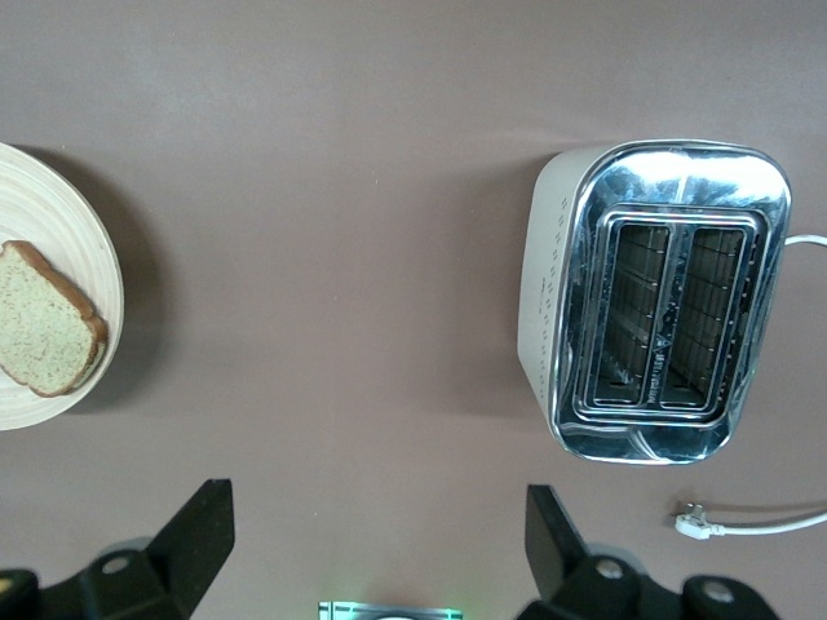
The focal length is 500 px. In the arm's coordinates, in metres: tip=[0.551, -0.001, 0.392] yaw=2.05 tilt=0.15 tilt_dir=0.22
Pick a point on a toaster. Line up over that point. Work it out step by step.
Toaster: at (655, 235)
Where the gripper would land: (417, 274)
Gap right in the image ≈ 0.178 m
Gap up in the image ≈ 0.059 m
Image right, in the arm's axes = (cos(yaw), sin(yaw)) = (cos(2.05), sin(2.05)) = (-0.461, 0.887)
Image up, in the arm's axes = (-sin(yaw), cos(yaw)) = (-0.887, -0.461)
Move = gap right × image right + gap up × image up = 0.178 × (-0.461, 0.887) + 0.059 × (-0.887, -0.461) = (-0.134, 0.131) m
Target = tip + move = (0.551, -0.001) + (-0.134, 0.131) = (0.417, 0.130) m
Length of the move = √((-0.134)² + 0.131²) = 0.187 m
Lined up already (within 0.02 m)? 0.187 ≥ 0.02, so no
